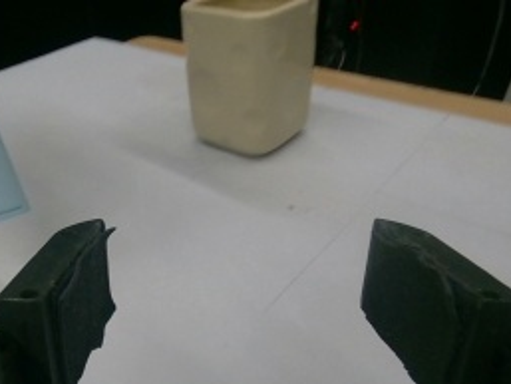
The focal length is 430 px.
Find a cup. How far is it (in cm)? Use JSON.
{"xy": [247, 36], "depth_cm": 28.2}
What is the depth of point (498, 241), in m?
0.253
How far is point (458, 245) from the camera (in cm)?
25.4
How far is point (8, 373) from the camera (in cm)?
7.3
